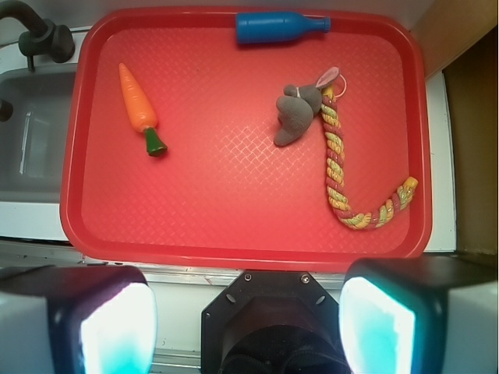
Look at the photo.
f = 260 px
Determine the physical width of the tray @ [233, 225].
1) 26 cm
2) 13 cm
1)

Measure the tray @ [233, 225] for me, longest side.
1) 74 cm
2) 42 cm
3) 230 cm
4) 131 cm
2)

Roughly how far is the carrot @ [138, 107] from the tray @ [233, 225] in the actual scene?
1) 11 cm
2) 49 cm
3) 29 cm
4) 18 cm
4)

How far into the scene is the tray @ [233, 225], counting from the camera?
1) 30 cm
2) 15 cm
1)

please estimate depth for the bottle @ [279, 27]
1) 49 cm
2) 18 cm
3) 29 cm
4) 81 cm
3)

